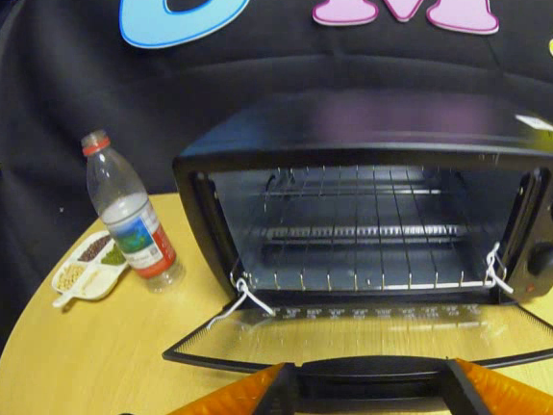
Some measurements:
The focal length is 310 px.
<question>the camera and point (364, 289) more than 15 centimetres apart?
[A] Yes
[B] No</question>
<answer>A</answer>
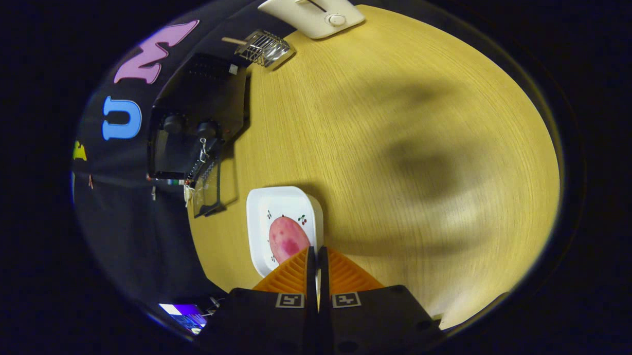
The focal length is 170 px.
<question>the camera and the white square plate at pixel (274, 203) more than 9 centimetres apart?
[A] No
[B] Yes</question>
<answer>B</answer>
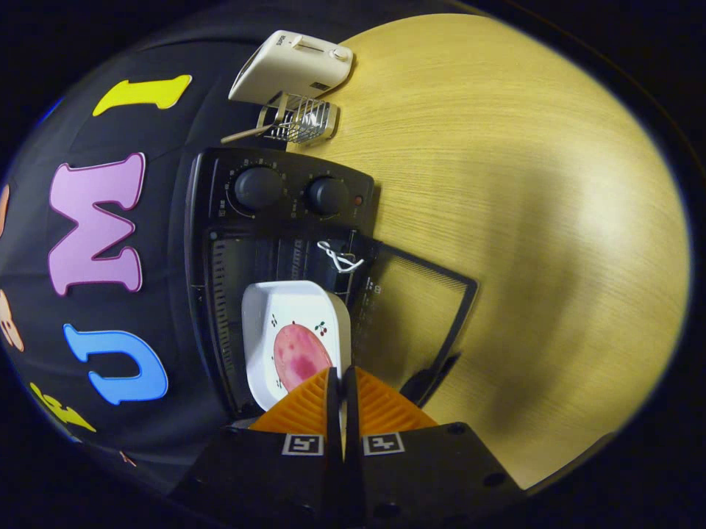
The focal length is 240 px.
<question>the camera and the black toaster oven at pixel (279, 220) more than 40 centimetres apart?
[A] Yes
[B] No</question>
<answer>B</answer>
